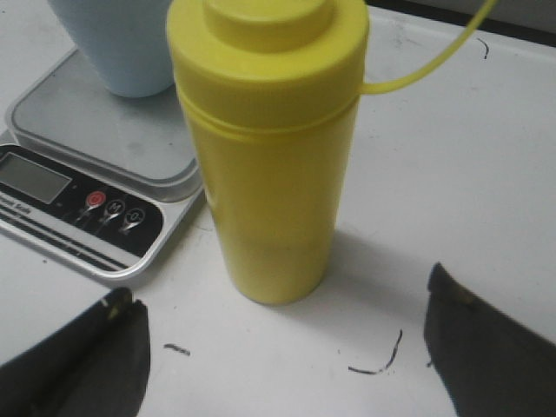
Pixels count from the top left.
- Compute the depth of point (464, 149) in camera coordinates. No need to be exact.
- roughly 31 centimeters
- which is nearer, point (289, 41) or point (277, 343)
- point (289, 41)
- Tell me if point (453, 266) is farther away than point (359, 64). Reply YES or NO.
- YES
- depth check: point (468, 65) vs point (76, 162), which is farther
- point (468, 65)
